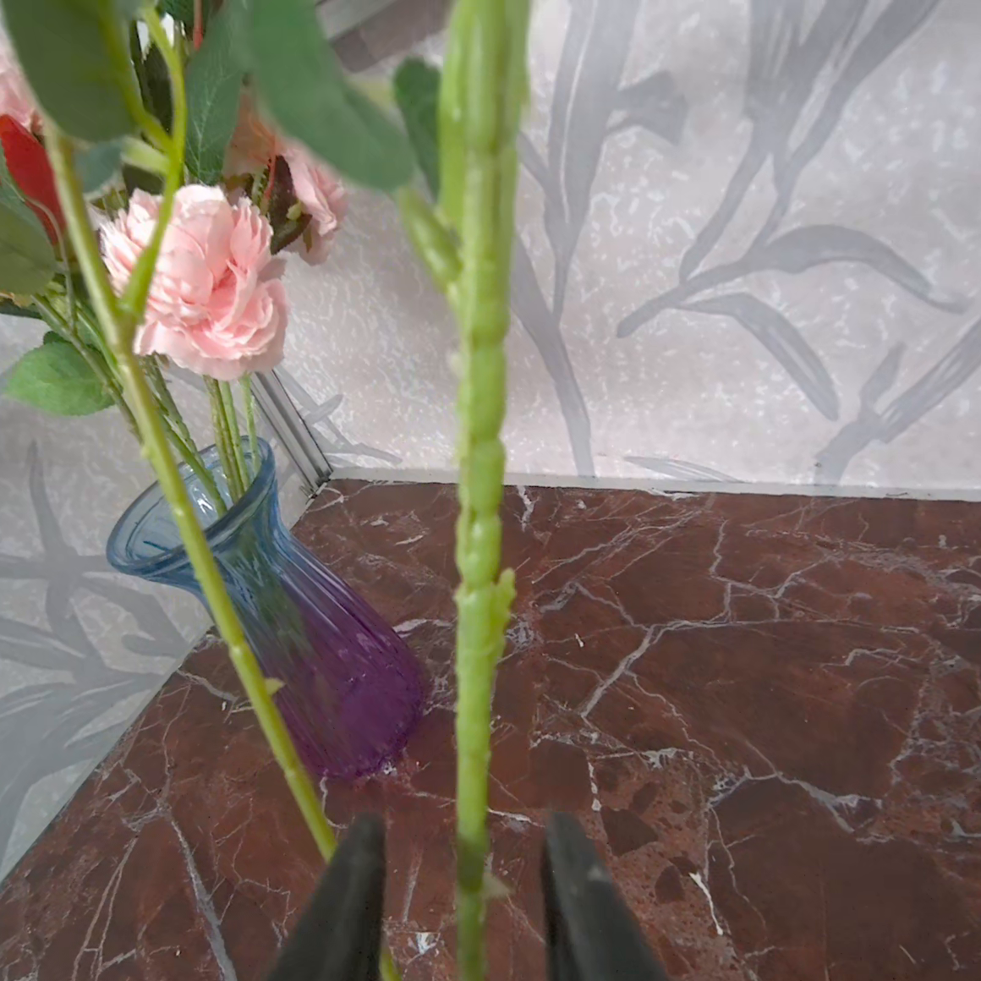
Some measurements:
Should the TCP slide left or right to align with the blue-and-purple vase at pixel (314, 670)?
left

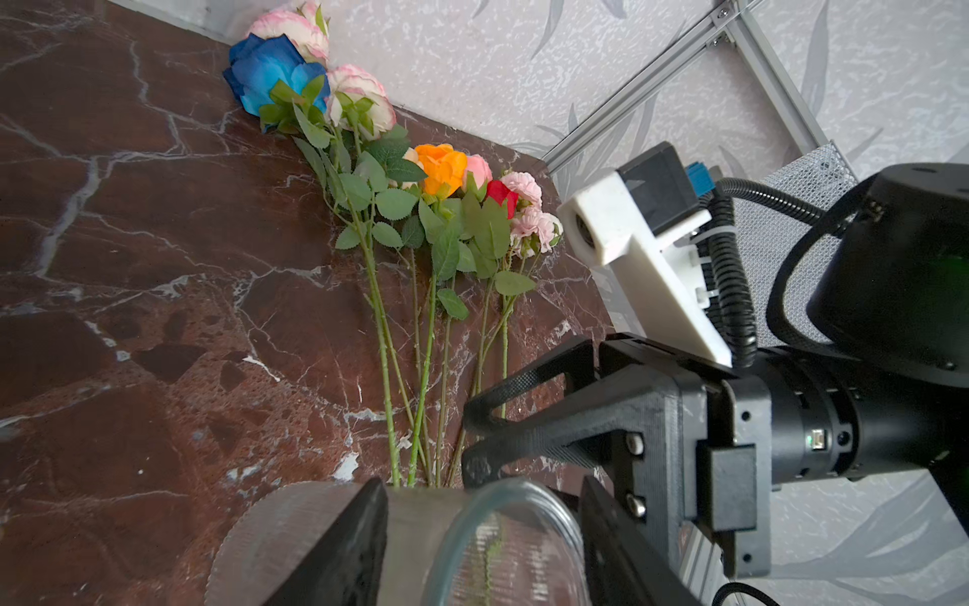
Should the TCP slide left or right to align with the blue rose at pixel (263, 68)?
left

